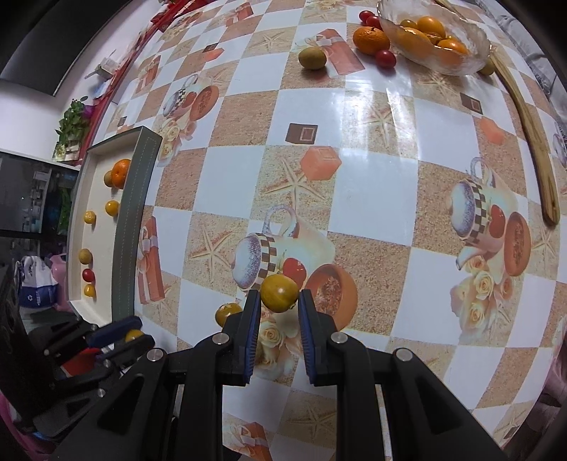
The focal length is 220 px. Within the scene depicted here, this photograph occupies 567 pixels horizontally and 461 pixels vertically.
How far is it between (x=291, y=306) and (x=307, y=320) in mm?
25

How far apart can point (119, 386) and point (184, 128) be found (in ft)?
0.842

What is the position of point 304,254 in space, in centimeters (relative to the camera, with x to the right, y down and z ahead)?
(1.9, 0.9, 16.1)

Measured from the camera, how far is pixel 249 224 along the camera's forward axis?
178 millimetres

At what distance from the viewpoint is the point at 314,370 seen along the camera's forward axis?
68mm

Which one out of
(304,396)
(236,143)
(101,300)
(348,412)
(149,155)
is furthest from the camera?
(101,300)

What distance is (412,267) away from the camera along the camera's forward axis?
133 mm

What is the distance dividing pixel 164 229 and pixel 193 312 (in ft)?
0.303

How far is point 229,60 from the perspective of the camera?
8.06 inches

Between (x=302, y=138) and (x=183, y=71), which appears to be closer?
(x=302, y=138)

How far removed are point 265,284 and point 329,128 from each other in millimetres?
133

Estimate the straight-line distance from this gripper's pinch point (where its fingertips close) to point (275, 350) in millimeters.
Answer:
62

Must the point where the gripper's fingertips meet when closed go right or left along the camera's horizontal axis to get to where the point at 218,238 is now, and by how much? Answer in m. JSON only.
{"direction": "left", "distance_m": 0.053}

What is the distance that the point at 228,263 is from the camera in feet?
0.599

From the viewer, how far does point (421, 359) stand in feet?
0.405

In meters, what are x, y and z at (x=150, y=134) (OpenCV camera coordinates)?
(-0.156, -0.132, 0.210)

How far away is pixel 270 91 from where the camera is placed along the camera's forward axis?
0.180 m

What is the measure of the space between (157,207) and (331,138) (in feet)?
0.638

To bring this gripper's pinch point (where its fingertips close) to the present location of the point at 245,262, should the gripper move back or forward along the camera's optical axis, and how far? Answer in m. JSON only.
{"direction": "forward", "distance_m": 0.048}

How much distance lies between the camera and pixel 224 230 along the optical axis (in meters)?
0.186

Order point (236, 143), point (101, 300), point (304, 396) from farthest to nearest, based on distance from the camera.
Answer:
point (101, 300) → point (236, 143) → point (304, 396)

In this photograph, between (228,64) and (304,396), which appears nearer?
(304,396)

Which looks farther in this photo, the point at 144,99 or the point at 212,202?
the point at 144,99

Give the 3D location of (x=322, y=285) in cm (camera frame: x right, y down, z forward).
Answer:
(3.2, 3.1, 15.5)

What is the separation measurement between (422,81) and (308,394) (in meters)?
0.304

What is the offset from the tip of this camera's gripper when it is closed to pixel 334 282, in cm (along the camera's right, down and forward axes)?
(4.0, -0.7, 2.3)

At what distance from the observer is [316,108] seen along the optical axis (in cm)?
16.4
